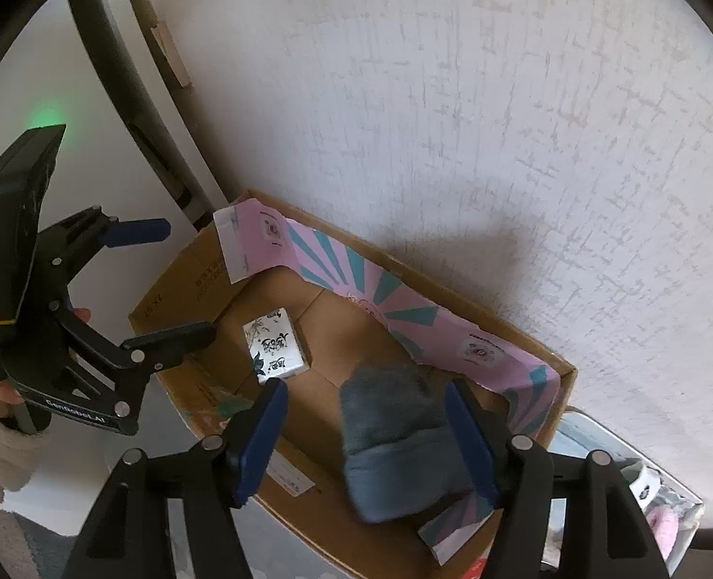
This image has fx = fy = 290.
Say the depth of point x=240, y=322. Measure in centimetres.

29.6

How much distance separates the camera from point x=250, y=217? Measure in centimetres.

26.5

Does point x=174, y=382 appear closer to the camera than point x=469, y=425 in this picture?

No

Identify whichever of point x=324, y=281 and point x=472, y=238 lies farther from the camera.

point x=324, y=281

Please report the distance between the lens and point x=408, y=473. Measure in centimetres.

15.3

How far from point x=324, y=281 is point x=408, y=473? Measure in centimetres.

18.7

